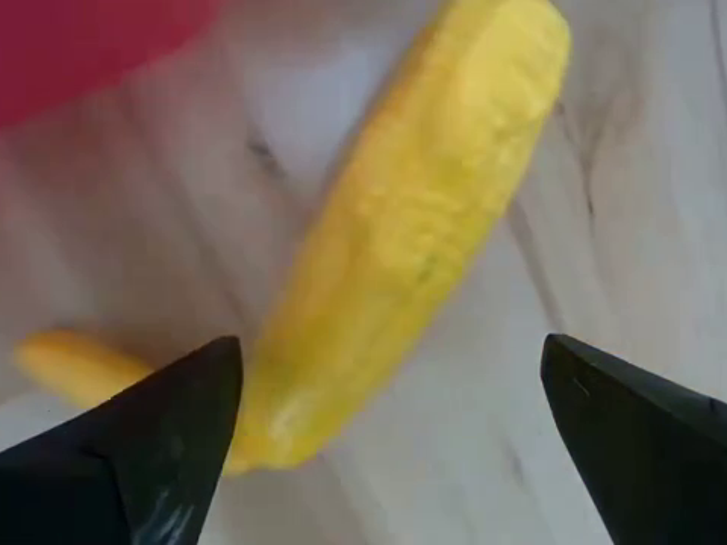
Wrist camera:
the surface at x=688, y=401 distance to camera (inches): 3.0
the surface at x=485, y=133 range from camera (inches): 4.3
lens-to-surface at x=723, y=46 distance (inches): 5.8
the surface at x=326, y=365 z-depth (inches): 4.6
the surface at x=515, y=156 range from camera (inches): 4.5
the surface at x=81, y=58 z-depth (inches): 4.8
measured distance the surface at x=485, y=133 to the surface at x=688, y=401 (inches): 2.5
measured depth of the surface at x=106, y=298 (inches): 5.1
